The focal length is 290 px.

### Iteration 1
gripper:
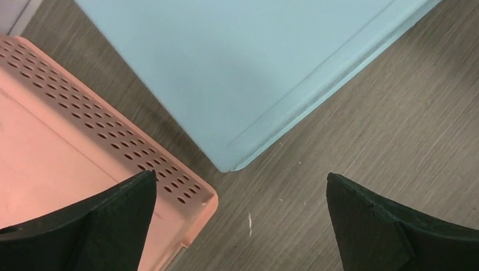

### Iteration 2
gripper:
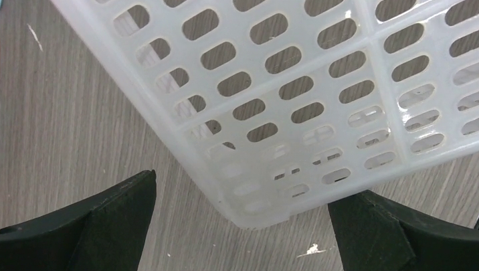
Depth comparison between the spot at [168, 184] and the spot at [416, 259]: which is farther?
the spot at [168, 184]

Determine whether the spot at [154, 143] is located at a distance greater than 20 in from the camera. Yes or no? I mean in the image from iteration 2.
no

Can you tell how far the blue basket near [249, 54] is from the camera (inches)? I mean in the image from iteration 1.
roughly 8.3 in

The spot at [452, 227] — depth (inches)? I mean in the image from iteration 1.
roughly 3.0 in

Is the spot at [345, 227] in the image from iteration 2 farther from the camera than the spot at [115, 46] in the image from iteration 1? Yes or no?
no

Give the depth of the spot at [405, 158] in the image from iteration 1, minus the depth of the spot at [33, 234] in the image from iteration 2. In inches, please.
8.4 in

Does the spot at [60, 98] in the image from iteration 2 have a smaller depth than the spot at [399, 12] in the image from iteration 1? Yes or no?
no

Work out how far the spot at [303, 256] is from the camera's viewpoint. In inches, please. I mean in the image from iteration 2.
roughly 9.0 in

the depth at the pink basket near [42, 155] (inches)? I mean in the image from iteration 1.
roughly 9.2 in

